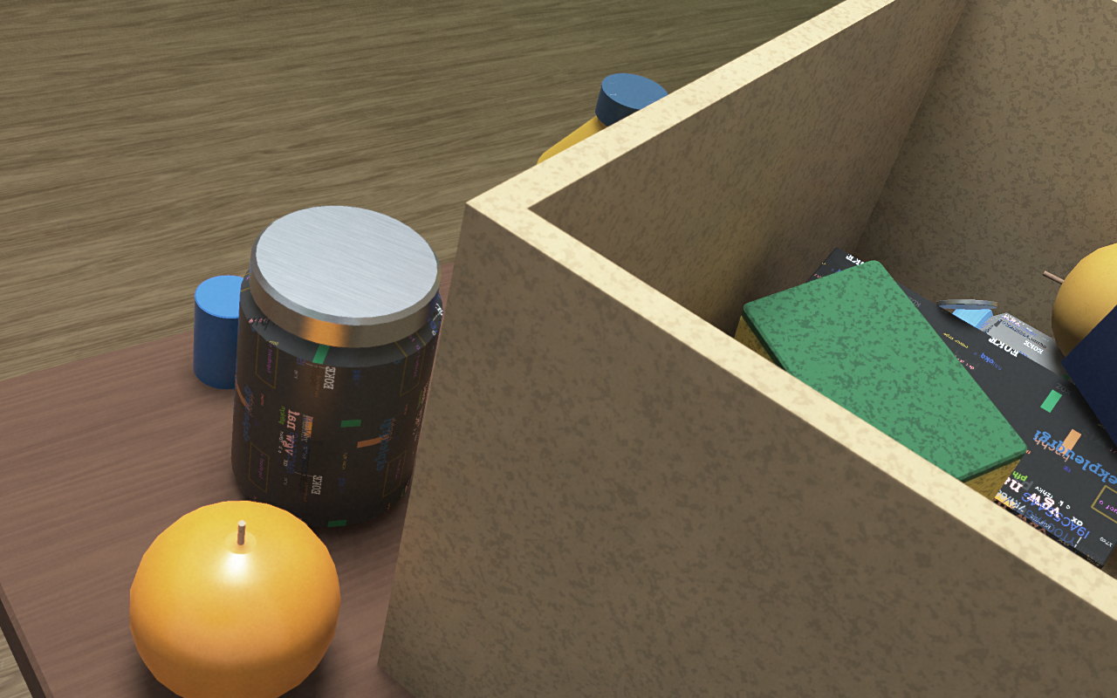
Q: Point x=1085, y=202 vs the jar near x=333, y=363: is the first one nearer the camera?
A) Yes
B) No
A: B) No
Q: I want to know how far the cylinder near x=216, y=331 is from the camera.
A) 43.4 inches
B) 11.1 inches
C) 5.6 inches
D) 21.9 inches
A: D) 21.9 inches
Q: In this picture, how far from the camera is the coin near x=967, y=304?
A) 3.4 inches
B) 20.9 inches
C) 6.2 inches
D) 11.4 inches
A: B) 20.9 inches
